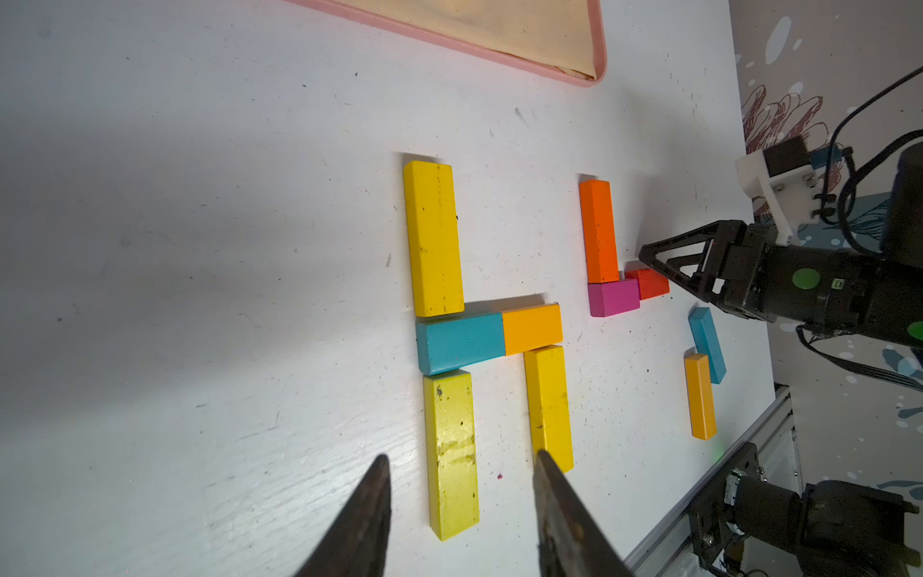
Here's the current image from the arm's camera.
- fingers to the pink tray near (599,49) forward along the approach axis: 12 inches
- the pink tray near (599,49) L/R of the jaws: Right
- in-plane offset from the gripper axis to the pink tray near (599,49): Right by 5 inches and up by 5 inches
